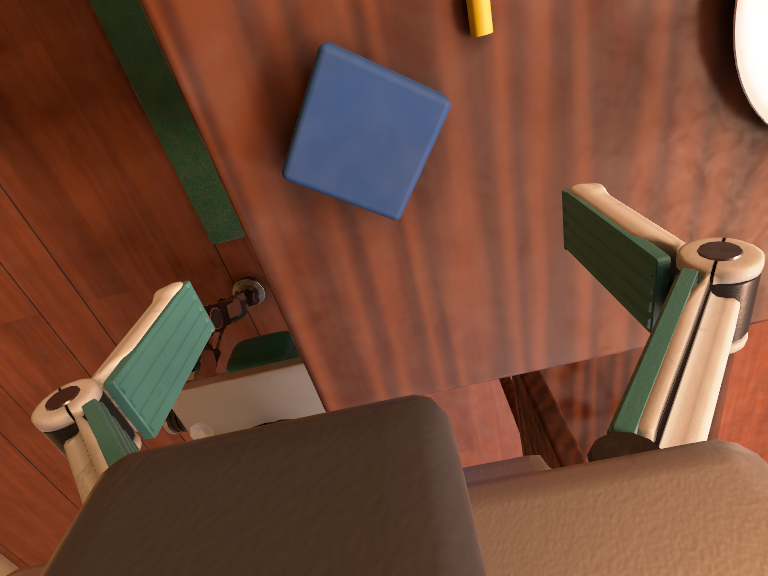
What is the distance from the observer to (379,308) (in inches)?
17.27

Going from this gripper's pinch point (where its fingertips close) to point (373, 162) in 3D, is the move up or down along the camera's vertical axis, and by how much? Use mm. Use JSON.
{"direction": "up", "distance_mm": 84}

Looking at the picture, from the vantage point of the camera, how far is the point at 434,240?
0.403 meters

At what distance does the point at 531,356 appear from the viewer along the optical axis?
47.8 centimetres

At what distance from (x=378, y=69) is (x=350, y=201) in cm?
9.6

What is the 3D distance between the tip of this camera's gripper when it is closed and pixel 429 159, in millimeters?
220

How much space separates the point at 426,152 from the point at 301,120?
94 millimetres

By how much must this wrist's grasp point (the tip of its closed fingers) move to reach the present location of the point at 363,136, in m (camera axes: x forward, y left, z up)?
(0.148, 0.012, 0.101)

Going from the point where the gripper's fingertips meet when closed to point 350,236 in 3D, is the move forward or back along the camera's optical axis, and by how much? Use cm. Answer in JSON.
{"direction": "forward", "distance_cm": 22.6}

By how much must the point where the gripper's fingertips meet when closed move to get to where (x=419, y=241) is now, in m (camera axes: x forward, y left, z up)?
(0.231, -0.036, 0.033)

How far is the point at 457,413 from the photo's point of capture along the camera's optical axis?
161.6 centimetres

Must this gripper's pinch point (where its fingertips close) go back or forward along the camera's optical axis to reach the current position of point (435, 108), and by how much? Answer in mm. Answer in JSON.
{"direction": "forward", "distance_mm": 140}

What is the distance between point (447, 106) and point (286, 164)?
0.125m

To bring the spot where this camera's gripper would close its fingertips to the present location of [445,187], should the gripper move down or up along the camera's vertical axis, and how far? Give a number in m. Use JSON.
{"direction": "up", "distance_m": 0.077}

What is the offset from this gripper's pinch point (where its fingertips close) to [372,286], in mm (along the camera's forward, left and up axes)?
(253, 8, -8)

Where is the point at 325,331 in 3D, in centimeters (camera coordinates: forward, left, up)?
(45.0, 6.0, -4.5)

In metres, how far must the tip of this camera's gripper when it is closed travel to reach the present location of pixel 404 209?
0.224

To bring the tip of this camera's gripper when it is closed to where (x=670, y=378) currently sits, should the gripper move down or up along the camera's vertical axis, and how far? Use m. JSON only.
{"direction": "down", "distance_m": 0.026}

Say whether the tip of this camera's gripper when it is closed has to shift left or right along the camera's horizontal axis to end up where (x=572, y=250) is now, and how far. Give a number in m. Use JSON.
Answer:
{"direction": "right", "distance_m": 0.072}

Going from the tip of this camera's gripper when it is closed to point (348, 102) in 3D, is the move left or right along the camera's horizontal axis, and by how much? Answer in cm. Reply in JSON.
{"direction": "left", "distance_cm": 2.2}
